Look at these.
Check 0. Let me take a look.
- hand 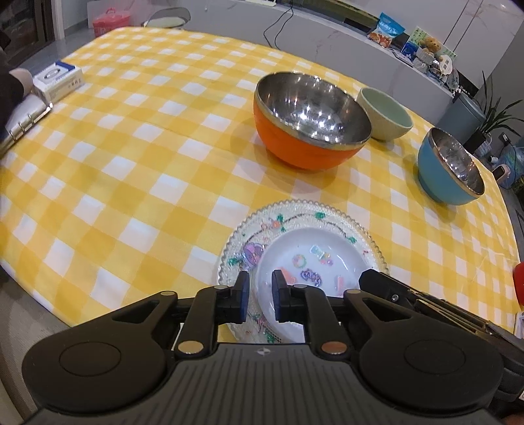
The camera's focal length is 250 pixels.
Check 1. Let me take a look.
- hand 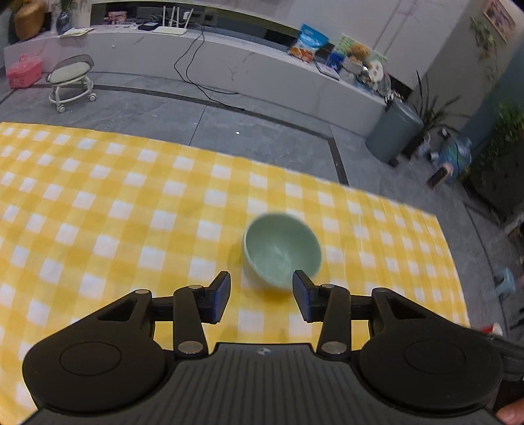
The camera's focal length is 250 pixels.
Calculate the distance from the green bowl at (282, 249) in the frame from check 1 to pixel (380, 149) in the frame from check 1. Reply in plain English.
~146.4 centimetres
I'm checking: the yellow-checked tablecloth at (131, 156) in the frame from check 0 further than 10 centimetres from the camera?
Yes.
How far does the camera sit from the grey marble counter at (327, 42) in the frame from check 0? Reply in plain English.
Maybe 123.0 centimetres.
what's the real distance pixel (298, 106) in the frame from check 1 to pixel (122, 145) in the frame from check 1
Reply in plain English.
That's roughly 134.3 centimetres.
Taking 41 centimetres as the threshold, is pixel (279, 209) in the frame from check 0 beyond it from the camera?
No.
